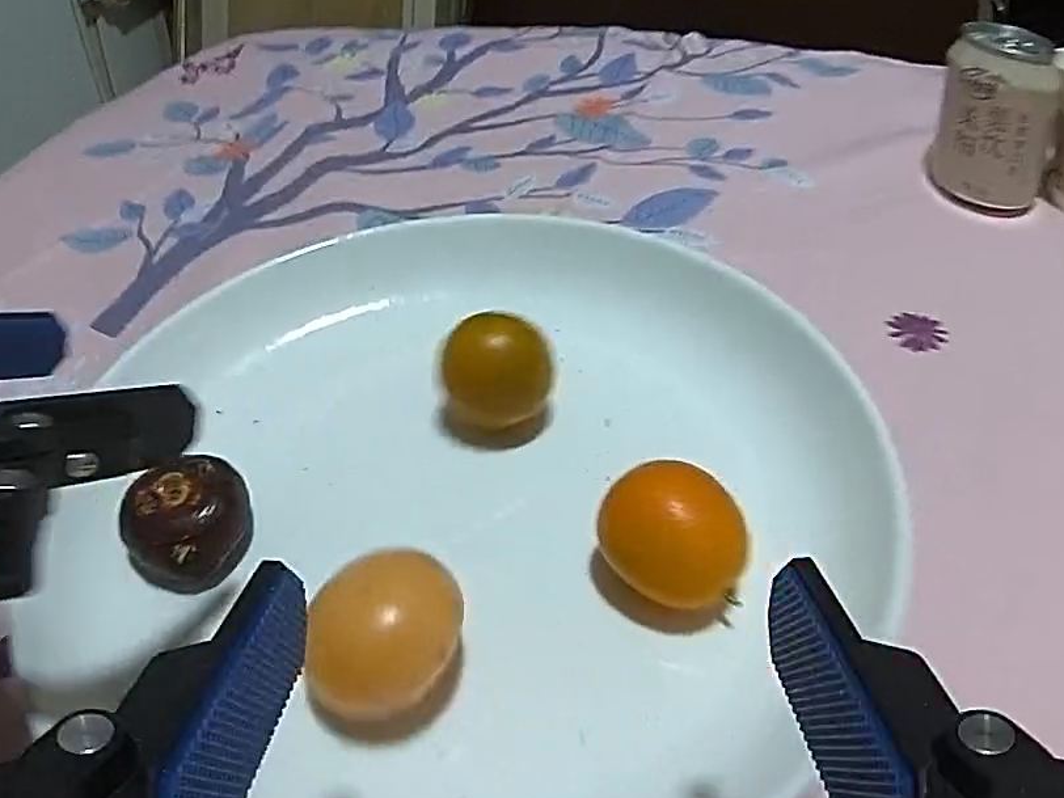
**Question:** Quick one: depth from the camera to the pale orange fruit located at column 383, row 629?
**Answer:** 176 mm

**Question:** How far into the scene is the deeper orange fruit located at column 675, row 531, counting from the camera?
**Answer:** 194 mm

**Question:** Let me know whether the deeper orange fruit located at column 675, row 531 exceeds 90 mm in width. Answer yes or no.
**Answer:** No

